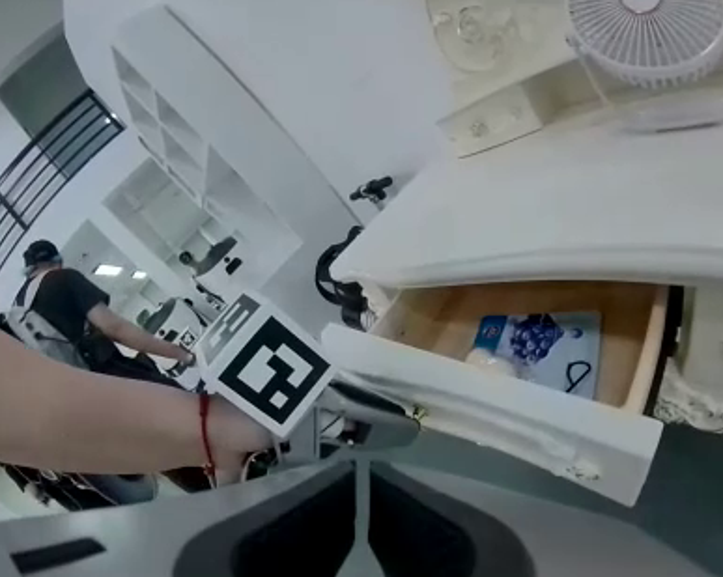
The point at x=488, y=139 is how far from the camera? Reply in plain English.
The range from the camera to the point at x=488, y=139 is 0.417 metres.

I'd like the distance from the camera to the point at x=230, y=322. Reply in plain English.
From where the picture was taken, the point at x=230, y=322 is about 0.180 metres away.

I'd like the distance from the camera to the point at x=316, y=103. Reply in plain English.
The camera sees the point at x=316, y=103 at a depth of 0.817 metres.

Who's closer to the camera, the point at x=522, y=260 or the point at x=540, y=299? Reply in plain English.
Comparing how far the point at x=522, y=260 and the point at x=540, y=299 are from the camera, the nearer is the point at x=522, y=260.

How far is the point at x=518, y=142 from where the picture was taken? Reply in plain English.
The distance from the camera to the point at x=518, y=142 comes out to 0.378 metres.

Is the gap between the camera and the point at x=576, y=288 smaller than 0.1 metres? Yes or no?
No.

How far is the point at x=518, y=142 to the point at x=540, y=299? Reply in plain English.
The segment joining the point at x=518, y=142 and the point at x=540, y=299 has a length of 0.242 metres.

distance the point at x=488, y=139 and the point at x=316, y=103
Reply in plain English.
Taking depth into account, the point at x=488, y=139 and the point at x=316, y=103 are 0.624 metres apart.

